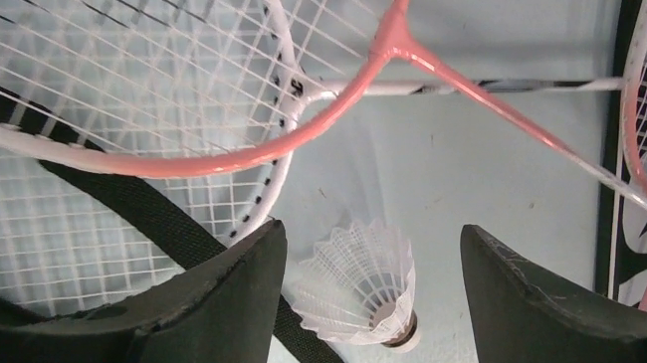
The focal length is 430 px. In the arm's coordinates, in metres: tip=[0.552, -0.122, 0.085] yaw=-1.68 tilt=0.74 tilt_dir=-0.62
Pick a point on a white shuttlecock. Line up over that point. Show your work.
White shuttlecock: at (353, 287)
Going straight down, the gripper lands at: (311, 181)
Error right in the picture ≈ 0.016 m
Error up in the picture ≈ -0.056 m
Picture right, in the arm's axes = (cos(yaw), sin(yaw)) = (cos(-1.68), sin(-1.68)) = (-0.109, -0.994)
Picture up, in the arm's axes = (-sin(yaw), cos(yaw)) = (0.994, -0.109)
Move = error right · picture right + error up · picture up = 0.016 · (-0.109, -0.994) + (-0.056) · (0.994, -0.109) = (-0.057, -0.010) m
New position = tip + move = (0.552, -0.122) + (-0.057, -0.010) = (0.495, -0.132) m
Length of the move = √((-0.057)² + (-0.010)²) = 0.058 m
Lined up before the move (within 0.02 m)? 0.058 ≥ 0.02, so no
